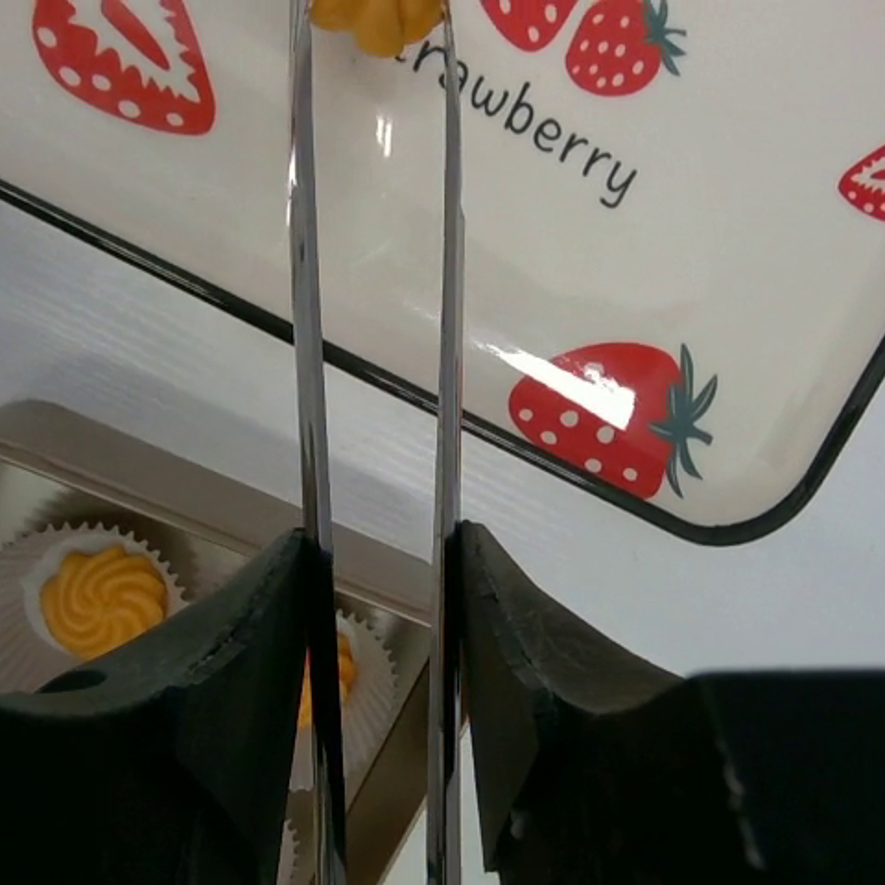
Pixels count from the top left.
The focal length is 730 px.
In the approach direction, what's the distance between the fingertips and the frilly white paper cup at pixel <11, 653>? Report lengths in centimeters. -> 2.3 centimetres or so.
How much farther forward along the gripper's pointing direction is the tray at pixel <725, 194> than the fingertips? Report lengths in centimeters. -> I'd say 16.1 centimetres.
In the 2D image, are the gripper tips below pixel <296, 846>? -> No.
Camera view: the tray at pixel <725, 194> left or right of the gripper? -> I'm going with right.
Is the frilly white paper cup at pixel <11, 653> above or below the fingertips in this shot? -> The frilly white paper cup at pixel <11, 653> appears below the fingertips in the shot.
